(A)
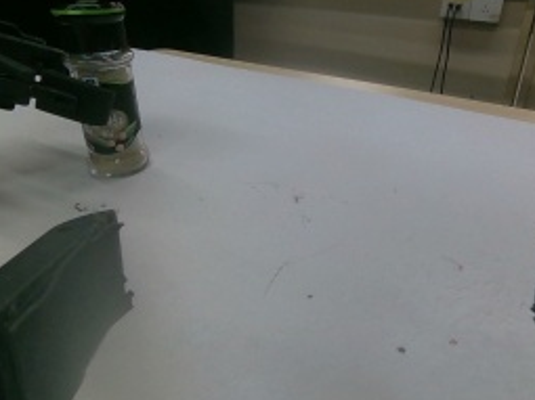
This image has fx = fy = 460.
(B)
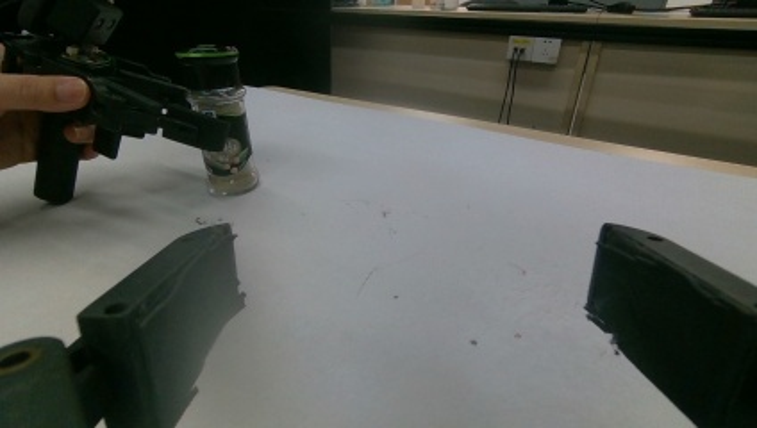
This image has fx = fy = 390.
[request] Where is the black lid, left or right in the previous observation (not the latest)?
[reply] left
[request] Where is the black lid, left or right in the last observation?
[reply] left
